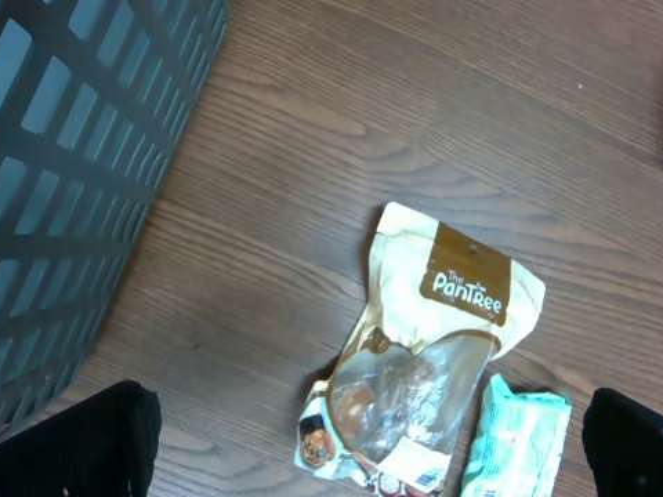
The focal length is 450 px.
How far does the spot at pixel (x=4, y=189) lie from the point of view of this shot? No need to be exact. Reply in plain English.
The distance from the camera to the spot at pixel (x=4, y=189) is 17 cm.
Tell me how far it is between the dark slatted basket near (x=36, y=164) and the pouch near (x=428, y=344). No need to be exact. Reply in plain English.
The actual distance between the dark slatted basket near (x=36, y=164) and the pouch near (x=428, y=344) is close to 26 cm.
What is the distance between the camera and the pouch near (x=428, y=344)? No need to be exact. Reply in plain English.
Measured from the camera, the pouch near (x=428, y=344) is 33 cm away.
